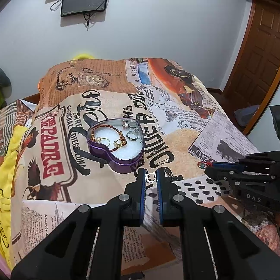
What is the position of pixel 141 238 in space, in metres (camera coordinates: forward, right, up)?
(0.112, -0.002, -0.104)

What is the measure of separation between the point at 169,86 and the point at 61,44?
44.06 inches

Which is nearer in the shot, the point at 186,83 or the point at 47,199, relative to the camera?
the point at 47,199

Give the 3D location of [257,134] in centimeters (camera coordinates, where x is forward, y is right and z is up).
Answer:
(89.7, 111.0, 4.8)

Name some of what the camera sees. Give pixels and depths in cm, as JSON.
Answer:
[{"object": "bed cover", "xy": [180, 138], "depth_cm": 24.1}, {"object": "newspaper-print patchwork bedspread", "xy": [195, 138], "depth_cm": 25.7}]

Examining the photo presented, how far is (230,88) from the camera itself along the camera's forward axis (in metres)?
1.64

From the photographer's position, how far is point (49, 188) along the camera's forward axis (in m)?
0.15

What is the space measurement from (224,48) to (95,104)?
2.03m

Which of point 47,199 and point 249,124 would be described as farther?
point 249,124

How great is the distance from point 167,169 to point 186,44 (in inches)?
63.52

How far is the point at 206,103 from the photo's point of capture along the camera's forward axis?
0.51 m

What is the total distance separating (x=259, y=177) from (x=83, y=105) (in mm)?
385

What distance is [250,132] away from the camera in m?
0.98

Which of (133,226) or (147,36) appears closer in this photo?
(133,226)

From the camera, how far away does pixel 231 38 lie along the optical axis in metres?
1.14

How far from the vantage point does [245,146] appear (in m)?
0.30

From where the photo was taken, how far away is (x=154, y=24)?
0.95 m

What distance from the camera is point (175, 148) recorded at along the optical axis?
8.59 inches
